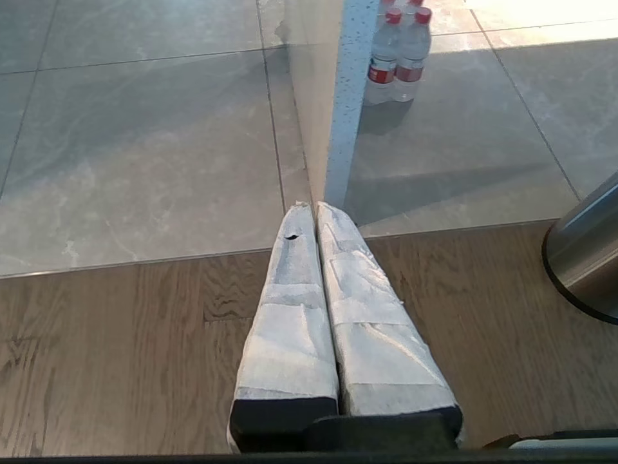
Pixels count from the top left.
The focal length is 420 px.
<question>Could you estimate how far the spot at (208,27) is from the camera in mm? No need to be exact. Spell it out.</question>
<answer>One thousand two hundred millimetres.</answer>
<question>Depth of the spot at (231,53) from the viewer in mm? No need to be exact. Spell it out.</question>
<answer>One thousand one hundred forty-one millimetres.</answer>
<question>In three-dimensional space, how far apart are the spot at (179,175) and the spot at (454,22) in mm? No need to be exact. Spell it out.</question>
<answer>Nine hundred eleven millimetres.</answer>
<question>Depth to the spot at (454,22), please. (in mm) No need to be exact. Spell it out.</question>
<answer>One thousand two hundred forty millimetres.</answer>
